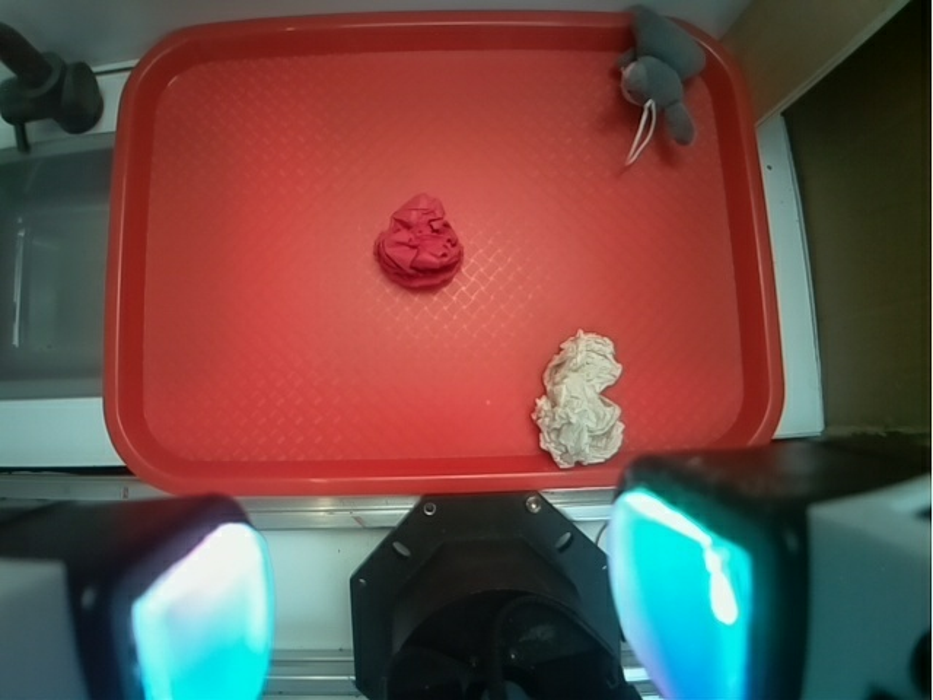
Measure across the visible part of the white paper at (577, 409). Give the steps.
Physical size: about 7.6 cm
Endpoints: (574, 336), (580, 464)
Size in the image = sqrt((580 - 574)^2 + (464 - 336)^2) = 128 px
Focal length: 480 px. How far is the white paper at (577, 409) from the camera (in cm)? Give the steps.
Distance from the camera = focal length * physical size / size in the image = 480 * 7.6 / 128 = 28.5 cm
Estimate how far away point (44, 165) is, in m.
0.306
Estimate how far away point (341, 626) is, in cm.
28.6
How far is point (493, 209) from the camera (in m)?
0.303
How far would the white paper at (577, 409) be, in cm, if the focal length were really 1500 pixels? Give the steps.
Distance from the camera = focal length * physical size / size in the image = 1500 * 7.6 / 128 = 89.1 cm
